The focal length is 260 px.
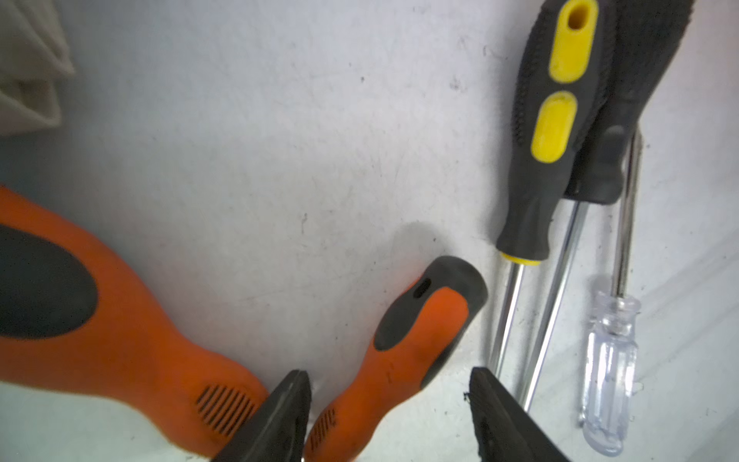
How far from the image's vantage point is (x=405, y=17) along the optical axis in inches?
3.21

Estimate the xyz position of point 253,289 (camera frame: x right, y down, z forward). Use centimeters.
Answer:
(-4.3, 1.8, 8.8)

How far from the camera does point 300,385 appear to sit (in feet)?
0.27

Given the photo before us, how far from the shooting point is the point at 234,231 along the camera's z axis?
83mm

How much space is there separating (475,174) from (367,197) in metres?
0.04

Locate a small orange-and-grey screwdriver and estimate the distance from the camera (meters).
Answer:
(415, 332), 0.081 meters

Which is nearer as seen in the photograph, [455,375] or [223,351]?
[223,351]

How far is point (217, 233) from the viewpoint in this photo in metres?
0.08

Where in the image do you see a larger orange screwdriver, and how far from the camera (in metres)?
(99, 320), 0.060 metres

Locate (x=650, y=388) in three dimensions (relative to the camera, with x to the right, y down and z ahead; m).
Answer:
(0.150, 0.082, 0.143)

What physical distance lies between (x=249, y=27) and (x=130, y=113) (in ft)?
0.13

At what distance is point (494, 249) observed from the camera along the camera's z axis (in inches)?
4.13

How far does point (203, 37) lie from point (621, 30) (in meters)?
0.12

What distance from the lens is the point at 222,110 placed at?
0.249ft

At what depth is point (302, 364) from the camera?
0.316ft

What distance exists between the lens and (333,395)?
4.01 inches

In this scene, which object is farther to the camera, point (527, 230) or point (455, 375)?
point (455, 375)

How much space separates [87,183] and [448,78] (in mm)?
112

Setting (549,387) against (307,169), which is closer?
(307,169)
